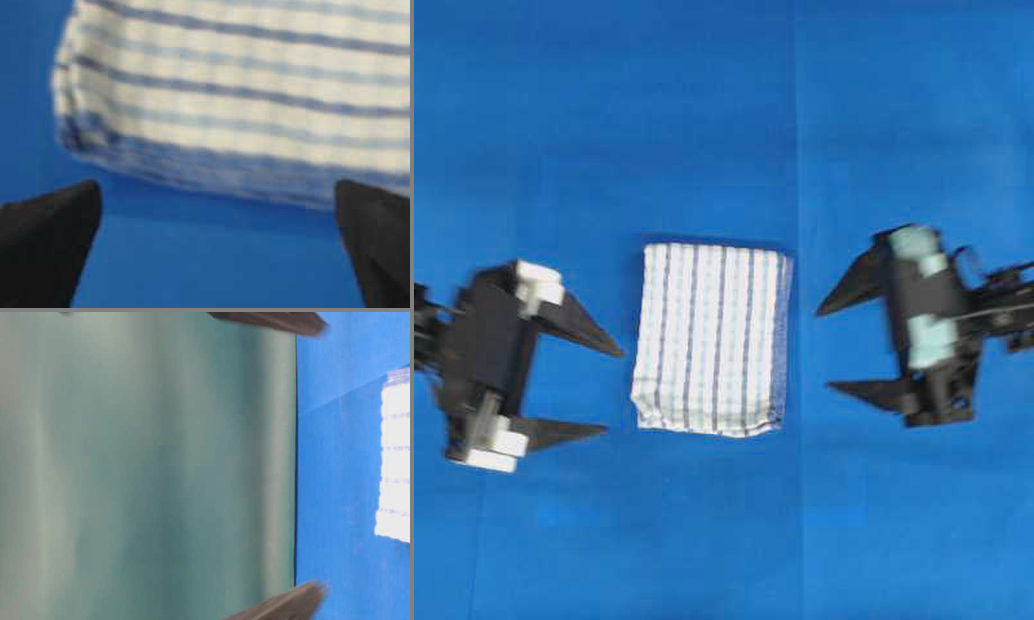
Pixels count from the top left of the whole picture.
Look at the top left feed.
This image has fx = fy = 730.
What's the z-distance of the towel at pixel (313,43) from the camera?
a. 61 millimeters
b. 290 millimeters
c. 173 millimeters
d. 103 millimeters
b. 290 millimeters
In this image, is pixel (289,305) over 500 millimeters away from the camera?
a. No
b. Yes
a. No
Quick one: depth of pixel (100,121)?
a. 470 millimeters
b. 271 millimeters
b. 271 millimeters
